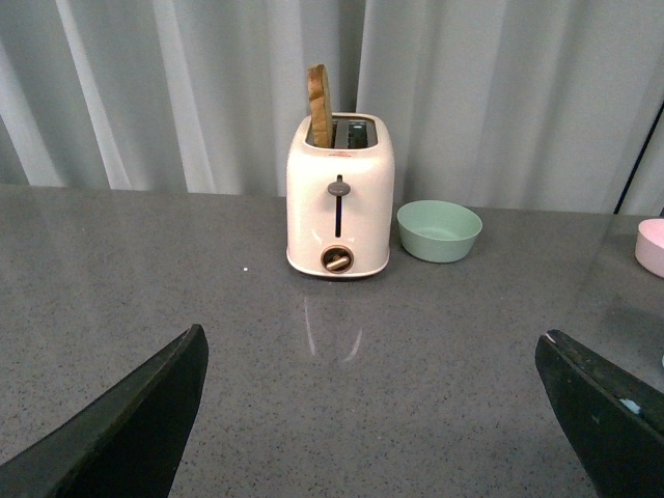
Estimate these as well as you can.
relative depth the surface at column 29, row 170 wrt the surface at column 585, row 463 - 67.2 centimetres
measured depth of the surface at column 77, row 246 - 60.5 centimetres
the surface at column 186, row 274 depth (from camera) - 54.5 centimetres
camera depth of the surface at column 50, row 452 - 6.1 centimetres
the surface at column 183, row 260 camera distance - 57.2 centimetres
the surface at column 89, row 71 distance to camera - 63.4 centimetres
